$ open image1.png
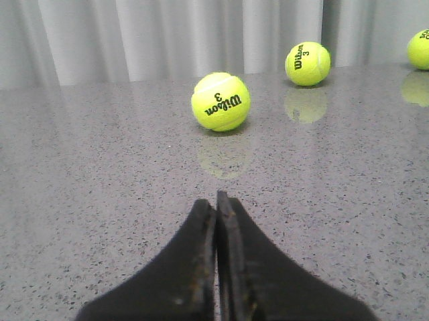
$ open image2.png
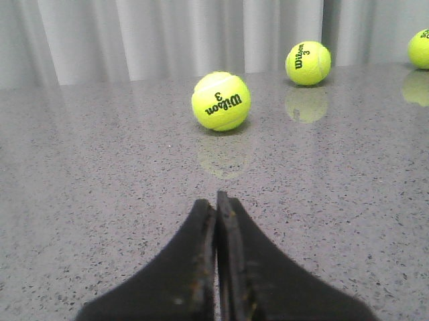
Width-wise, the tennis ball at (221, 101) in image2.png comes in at 6.6 cm.
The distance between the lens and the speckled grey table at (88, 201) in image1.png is 27.1 cm.
